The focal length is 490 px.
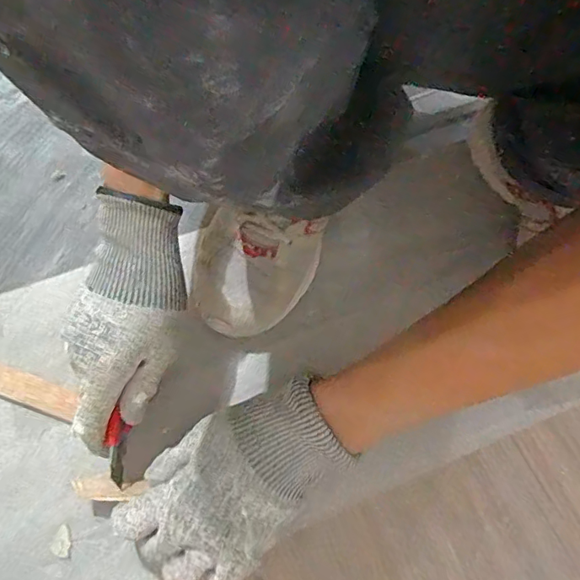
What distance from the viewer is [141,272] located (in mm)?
356

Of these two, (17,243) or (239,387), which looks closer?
(239,387)

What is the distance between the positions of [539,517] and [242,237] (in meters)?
0.331

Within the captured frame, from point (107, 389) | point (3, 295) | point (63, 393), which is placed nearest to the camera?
point (107, 389)

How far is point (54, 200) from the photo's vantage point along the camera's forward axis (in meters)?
0.549

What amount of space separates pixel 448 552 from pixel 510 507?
2.39 inches

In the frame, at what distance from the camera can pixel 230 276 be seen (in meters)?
0.441

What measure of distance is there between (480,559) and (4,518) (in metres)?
0.371

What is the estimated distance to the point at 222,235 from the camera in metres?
0.460

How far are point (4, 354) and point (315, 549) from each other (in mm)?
324

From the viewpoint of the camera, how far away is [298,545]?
0.375 metres

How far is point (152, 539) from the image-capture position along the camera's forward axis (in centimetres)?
32.2

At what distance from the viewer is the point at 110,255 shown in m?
0.363

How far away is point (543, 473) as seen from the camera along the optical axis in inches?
15.47

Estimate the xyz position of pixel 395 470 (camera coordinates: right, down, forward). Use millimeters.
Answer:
(85, 145, 395)

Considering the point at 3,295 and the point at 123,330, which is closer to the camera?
the point at 123,330

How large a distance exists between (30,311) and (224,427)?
0.268 m

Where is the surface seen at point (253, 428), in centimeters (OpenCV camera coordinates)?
(-2.4, 9.1, 32.3)

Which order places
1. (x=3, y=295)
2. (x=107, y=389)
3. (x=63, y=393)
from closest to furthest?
(x=107, y=389)
(x=63, y=393)
(x=3, y=295)

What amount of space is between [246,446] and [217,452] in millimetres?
20

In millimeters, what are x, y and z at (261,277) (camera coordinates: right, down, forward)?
(-25, -11, 441)

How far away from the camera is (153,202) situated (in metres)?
0.362

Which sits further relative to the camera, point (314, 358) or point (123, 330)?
point (314, 358)
